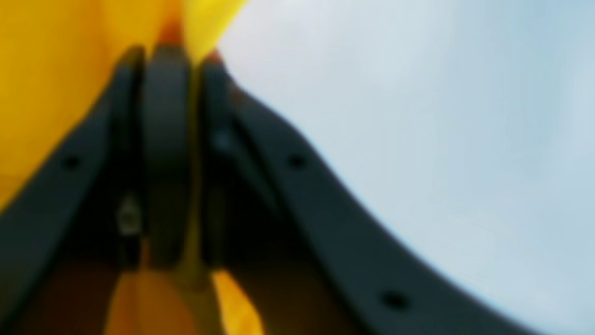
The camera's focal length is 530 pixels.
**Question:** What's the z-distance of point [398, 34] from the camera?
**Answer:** Its depth is about 0.13 metres.

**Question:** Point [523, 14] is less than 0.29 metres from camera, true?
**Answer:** Yes

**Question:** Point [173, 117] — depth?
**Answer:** 0.09 metres, roughly.

